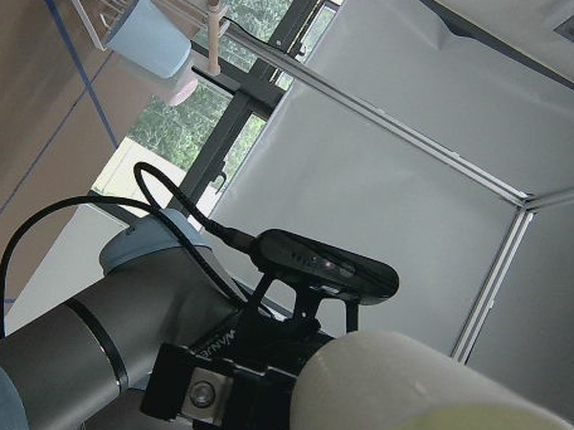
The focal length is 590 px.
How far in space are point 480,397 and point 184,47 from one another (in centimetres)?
60.1

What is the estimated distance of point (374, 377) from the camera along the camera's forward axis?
7.50 inches

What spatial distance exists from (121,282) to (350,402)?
26.6 centimetres

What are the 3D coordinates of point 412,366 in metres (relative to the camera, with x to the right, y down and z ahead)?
(0.040, 0.048, 0.191)

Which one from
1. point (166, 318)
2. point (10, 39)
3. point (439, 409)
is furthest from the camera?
point (10, 39)

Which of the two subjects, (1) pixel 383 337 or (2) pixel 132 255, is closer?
(1) pixel 383 337

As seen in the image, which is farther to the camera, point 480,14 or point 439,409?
point 480,14

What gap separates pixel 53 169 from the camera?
98.3 centimetres

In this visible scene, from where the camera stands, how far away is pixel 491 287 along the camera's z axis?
137.3 cm

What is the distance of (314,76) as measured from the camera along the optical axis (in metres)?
1.37

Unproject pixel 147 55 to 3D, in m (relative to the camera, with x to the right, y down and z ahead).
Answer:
(-0.164, -0.188, 0.676)

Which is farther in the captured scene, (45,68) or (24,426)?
(45,68)

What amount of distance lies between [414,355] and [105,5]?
755 mm

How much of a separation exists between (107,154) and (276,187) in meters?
1.44

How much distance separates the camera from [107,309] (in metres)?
0.39

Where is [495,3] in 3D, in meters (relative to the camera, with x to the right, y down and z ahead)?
(0.965, -0.984, 2.720)

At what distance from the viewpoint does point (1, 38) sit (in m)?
0.61

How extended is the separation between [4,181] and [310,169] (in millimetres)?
1939

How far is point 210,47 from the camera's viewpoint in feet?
2.55

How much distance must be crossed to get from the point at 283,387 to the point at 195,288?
171 mm

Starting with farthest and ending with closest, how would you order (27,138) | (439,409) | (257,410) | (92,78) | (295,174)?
1. (295,174)
2. (92,78)
3. (27,138)
4. (257,410)
5. (439,409)

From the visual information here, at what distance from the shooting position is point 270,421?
266 mm

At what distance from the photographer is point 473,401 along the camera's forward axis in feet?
0.56
